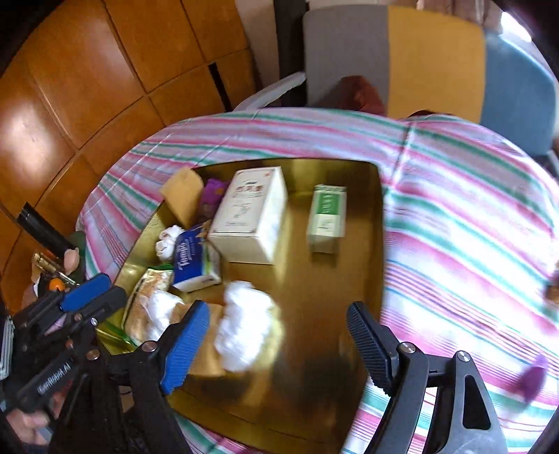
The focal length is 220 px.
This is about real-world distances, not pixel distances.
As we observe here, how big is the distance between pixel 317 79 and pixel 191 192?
84.9cm

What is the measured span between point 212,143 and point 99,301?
1.409 ft

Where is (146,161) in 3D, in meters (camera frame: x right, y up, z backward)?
(-0.394, 0.245, -0.521)

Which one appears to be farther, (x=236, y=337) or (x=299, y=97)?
(x=299, y=97)

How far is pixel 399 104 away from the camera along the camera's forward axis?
60.3cm

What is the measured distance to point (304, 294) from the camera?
201 mm

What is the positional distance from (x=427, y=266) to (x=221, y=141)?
0.454m

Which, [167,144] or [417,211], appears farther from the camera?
[167,144]

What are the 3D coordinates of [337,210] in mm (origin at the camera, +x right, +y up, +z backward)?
(59, 33, -205)

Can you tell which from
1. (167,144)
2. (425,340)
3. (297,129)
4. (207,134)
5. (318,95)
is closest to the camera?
(425,340)

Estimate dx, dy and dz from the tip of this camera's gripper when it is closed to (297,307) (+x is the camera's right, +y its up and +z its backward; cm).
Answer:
(1.7, -2.3, -6.6)

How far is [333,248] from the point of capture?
20.4 cm

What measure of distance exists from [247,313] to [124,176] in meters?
0.629

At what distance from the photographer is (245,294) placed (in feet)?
0.554

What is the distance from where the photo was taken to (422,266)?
185 mm

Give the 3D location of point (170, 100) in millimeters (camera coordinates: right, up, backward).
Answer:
(-511, 678, -757)

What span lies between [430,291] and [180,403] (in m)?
0.277

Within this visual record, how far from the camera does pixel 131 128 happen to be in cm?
67.2

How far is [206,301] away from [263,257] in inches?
3.26

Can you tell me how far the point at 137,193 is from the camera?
0.417 m

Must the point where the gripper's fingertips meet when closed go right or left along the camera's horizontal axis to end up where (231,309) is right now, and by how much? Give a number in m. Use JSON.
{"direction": "left", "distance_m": 0.038}

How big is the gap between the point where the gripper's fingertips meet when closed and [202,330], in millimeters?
50

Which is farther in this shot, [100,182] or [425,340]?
[100,182]

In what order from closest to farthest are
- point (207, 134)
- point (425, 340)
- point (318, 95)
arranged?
1. point (425, 340)
2. point (207, 134)
3. point (318, 95)

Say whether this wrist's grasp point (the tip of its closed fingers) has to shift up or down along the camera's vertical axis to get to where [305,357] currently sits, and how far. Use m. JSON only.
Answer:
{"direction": "down", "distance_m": 0.062}

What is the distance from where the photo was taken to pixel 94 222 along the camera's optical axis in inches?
16.43

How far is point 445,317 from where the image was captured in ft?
0.497
